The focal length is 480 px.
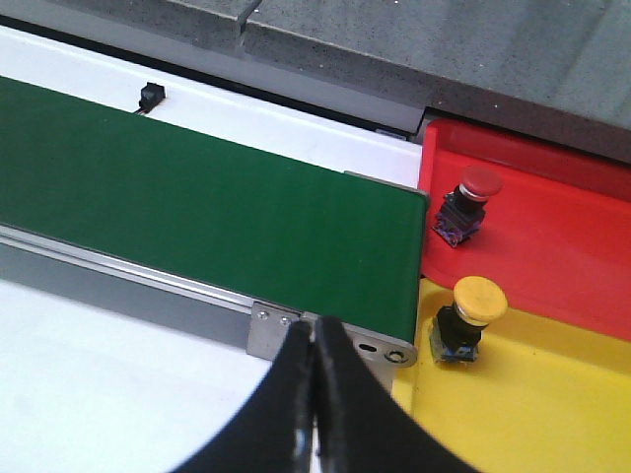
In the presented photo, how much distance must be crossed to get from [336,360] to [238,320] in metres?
0.308

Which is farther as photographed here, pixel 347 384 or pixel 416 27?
pixel 416 27

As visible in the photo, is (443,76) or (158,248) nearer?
(158,248)

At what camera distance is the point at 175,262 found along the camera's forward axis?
331 mm

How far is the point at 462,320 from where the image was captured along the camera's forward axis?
34.9 cm

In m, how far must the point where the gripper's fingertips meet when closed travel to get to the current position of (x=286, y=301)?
0.210

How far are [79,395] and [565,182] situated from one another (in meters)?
0.538

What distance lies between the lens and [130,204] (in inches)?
14.15

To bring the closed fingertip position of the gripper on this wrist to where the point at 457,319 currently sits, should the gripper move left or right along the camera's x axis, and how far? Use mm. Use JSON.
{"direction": "right", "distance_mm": 102}

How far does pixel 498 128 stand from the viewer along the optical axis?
22.03 inches

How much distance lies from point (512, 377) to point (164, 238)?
29.0cm

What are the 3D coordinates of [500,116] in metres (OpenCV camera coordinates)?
(0.204, -0.118, 0.531)

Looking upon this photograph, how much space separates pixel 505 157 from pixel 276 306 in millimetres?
377

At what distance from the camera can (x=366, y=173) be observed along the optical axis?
536mm

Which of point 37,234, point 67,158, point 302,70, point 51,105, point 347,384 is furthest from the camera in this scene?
point 302,70

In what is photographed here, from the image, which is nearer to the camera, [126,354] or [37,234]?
[37,234]

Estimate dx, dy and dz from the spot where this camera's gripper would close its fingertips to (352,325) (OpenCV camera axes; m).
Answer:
(0.023, 0.034, 0.203)

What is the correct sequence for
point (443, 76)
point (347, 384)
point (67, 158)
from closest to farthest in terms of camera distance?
1. point (347, 384)
2. point (67, 158)
3. point (443, 76)

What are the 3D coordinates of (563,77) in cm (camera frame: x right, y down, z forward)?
(28.7, -16.9, 56.1)

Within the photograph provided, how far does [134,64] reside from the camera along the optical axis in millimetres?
609

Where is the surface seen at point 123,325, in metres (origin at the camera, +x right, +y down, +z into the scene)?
(-0.143, 0.076, 0.369)

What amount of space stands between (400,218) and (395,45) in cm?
24.7

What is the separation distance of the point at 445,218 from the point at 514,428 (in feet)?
0.628

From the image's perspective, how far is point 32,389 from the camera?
1.073 ft

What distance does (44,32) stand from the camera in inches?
24.44

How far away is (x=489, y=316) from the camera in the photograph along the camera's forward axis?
334 millimetres

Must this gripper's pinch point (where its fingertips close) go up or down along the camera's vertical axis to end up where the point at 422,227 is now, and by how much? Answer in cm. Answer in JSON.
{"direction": "up", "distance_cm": 3.0}
